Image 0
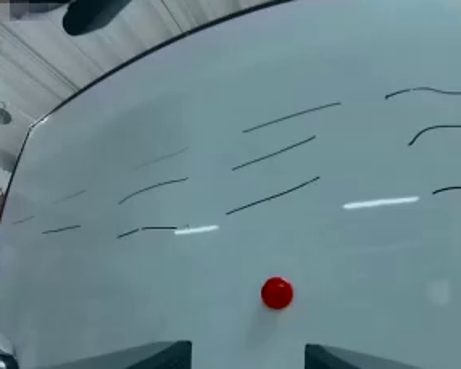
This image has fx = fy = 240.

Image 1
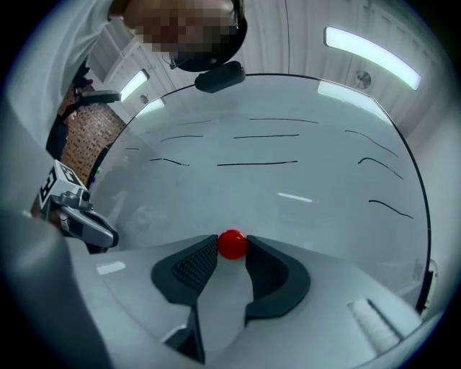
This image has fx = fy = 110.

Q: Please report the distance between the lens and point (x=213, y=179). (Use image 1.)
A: Approximately 14.1 centimeters.
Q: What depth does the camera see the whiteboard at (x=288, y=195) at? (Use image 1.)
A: Approximately 11.2 centimeters.
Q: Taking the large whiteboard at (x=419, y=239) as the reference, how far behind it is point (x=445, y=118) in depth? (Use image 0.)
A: Approximately 4.2 centimeters.
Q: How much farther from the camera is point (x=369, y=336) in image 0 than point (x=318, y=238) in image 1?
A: 7.7 centimeters.
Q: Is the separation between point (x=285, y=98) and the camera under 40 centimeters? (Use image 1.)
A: Yes.
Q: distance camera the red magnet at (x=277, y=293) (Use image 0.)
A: Approximately 20.7 centimeters.
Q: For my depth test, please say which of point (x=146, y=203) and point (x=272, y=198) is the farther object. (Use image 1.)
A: Point (x=146, y=203).
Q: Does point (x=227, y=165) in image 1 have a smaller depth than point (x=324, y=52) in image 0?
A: Yes.
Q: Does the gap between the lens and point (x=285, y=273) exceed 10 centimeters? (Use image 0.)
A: Yes.
